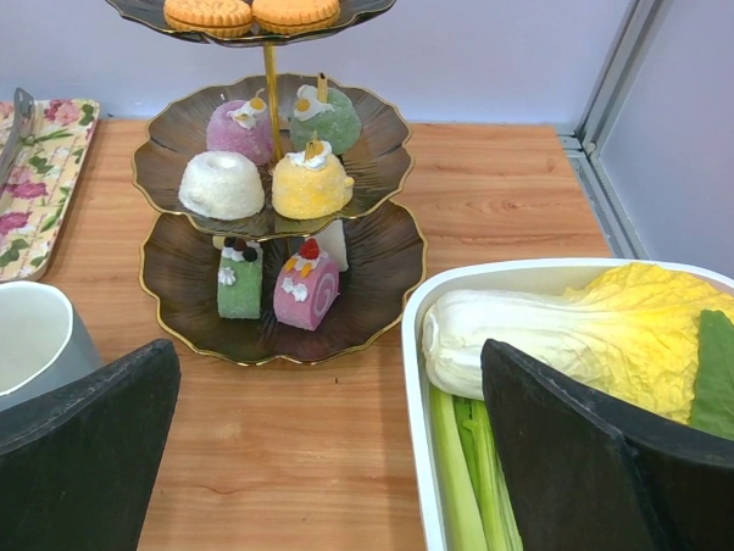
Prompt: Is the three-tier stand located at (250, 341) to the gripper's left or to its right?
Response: left

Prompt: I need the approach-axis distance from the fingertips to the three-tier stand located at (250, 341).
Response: 6.1 in

